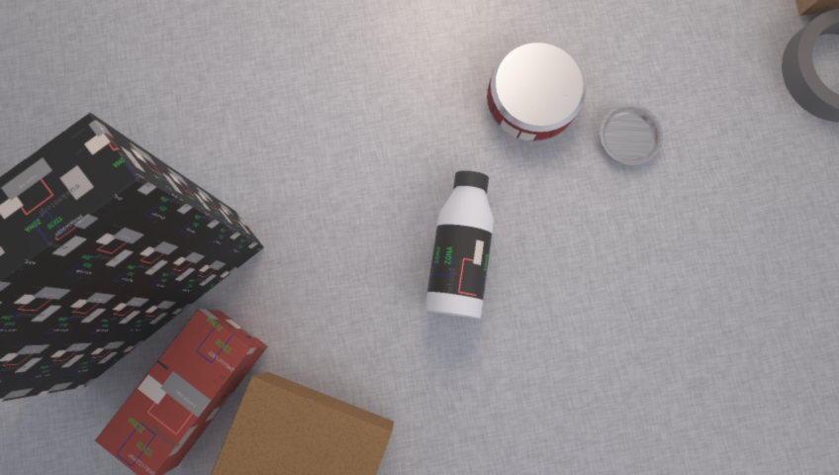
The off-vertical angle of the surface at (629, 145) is 90°.
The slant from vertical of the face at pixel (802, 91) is 0°.
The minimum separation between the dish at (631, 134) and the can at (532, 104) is 2.5 cm.
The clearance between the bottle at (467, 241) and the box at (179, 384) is 13.9 cm.
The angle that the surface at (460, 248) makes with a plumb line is 84°.
